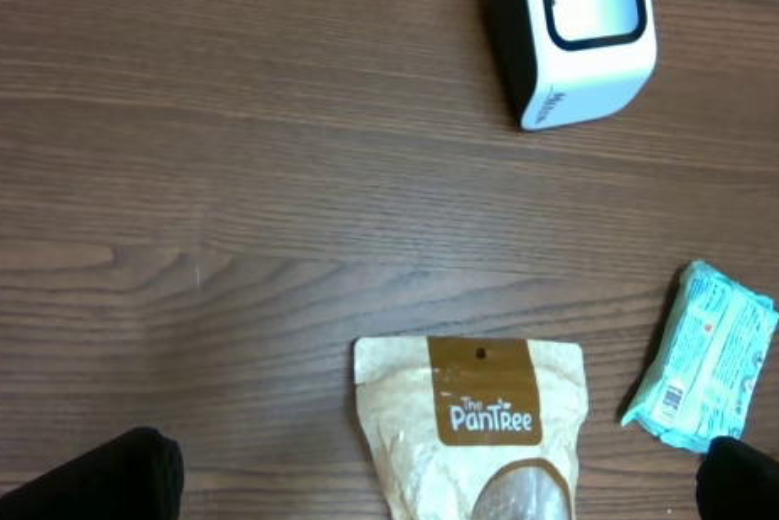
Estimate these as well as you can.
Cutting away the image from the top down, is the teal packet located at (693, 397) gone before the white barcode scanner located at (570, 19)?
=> no
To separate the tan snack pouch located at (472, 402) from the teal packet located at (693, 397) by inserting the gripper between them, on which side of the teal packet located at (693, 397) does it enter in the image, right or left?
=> left
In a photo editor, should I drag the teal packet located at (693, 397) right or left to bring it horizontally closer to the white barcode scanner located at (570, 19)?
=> left
